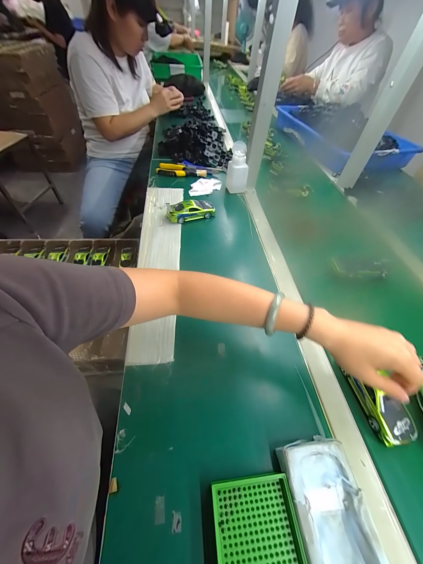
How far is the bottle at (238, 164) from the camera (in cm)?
68.4
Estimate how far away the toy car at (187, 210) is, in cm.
60.2
